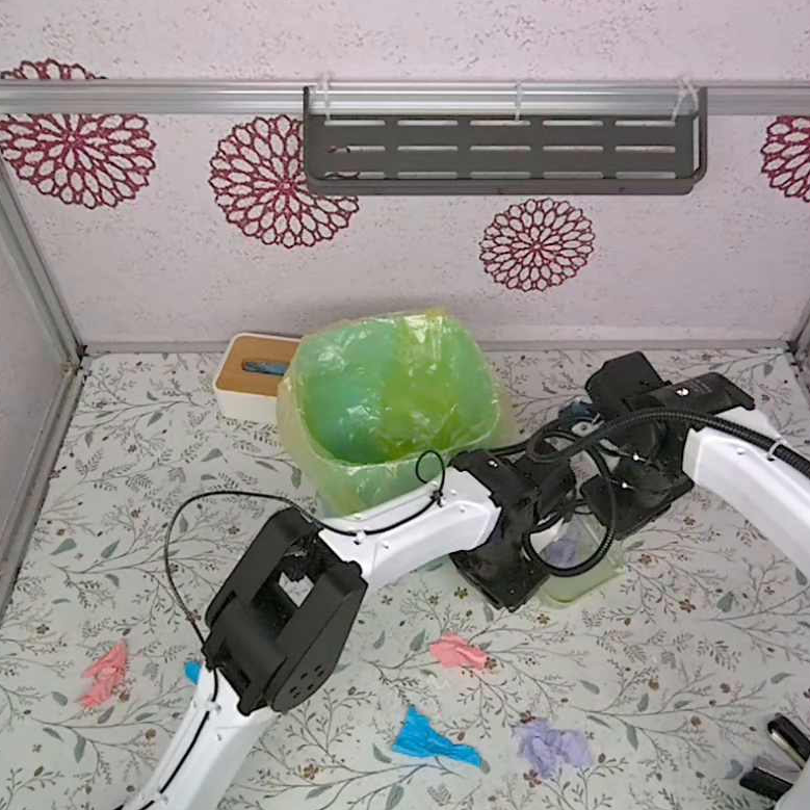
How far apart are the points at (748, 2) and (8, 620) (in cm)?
113.5
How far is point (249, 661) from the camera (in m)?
0.57
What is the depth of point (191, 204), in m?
1.07
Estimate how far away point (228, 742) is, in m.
0.60
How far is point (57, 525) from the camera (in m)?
1.02
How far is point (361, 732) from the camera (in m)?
0.86
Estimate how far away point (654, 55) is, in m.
0.92
